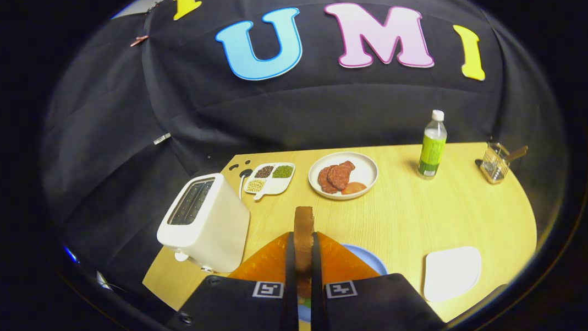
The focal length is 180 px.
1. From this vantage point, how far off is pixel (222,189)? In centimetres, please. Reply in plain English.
About 36.1 centimetres.
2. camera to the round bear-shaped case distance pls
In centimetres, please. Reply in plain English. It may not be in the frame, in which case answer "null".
null
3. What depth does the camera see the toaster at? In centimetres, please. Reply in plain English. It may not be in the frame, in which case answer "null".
27.4 centimetres or so.
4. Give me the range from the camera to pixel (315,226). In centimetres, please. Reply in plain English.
Roughly 41.1 centimetres from the viewpoint.
